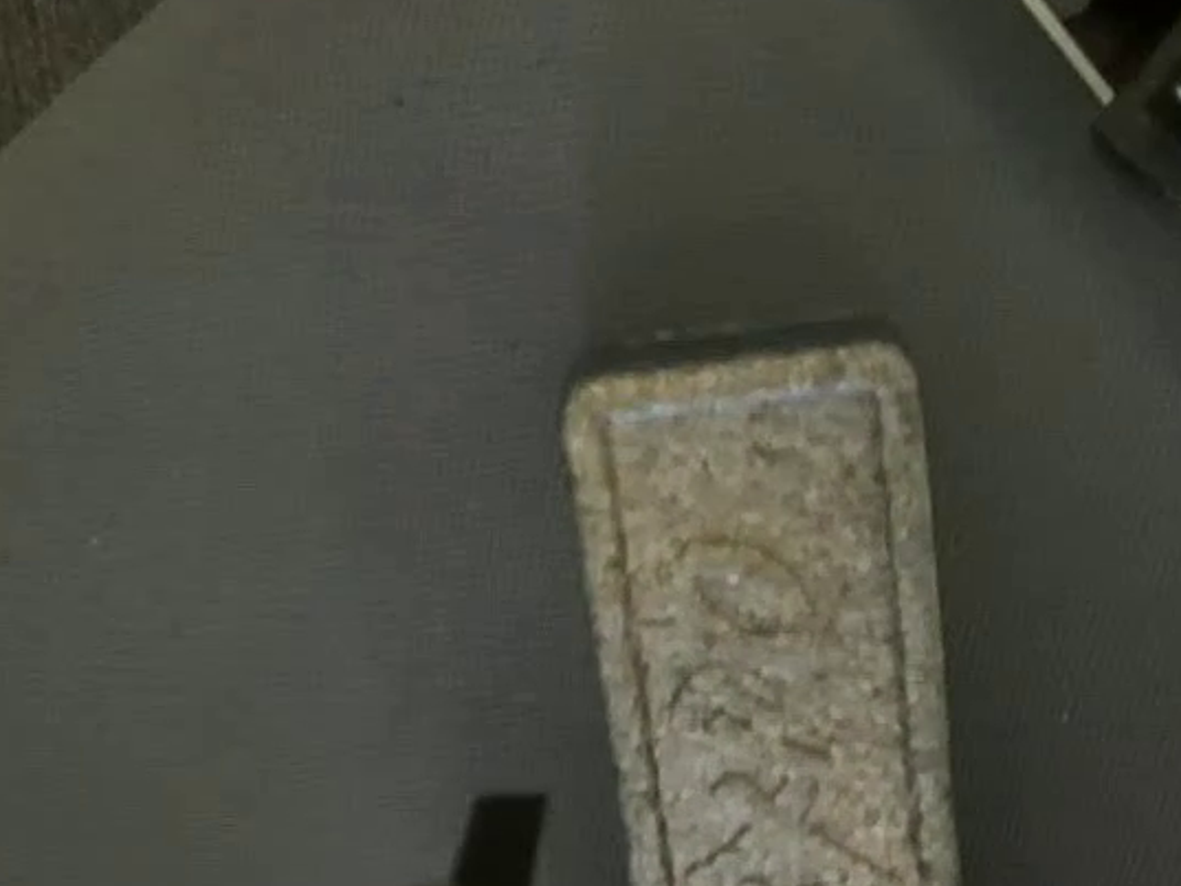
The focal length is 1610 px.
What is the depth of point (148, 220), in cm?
25.6
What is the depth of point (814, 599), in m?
0.248
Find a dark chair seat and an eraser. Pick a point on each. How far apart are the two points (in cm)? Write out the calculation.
Dark chair seat: at (216, 489), depth: about 26.6 cm
Eraser: at (777, 728), depth: about 25.4 cm
Gap in the image plane: about 10.0 cm
Depth gap = 26.6 - 25.4 = 1.2 cm
Distance = sqrt(gap in the image plane^2 + depth gap^2) = sqrt(10.0^2 + 1.2^2) = 10.1 cm
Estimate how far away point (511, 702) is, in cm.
27.8
